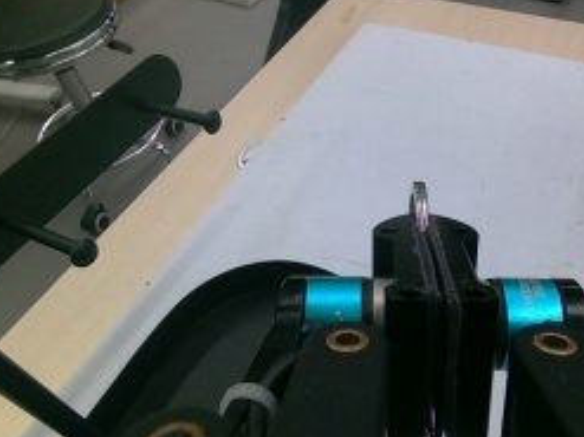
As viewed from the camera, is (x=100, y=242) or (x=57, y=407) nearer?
(x=57, y=407)

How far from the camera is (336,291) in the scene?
3.48 inches

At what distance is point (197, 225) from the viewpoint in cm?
42.6

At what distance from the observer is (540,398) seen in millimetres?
58

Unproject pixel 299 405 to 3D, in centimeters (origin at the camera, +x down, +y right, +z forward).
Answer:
(2.2, 0.1, 5.9)

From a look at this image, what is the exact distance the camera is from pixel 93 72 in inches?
72.15

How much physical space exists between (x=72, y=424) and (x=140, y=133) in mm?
148

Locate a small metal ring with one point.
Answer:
[419,201]

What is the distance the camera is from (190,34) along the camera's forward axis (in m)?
1.946

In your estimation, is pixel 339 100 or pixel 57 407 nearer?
pixel 57 407

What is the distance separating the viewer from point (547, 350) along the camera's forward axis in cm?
6.4

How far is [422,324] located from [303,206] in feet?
1.131

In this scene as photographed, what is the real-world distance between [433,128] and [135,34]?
1.774 m

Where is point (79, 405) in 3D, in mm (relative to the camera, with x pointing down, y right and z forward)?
(119, -133, 346)

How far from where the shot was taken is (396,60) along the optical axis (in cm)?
54.1

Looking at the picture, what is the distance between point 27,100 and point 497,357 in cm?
185.9

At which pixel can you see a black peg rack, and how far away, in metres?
(48,157), 0.196 metres

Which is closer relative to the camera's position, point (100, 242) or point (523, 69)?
point (100, 242)

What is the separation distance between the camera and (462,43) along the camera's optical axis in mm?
547
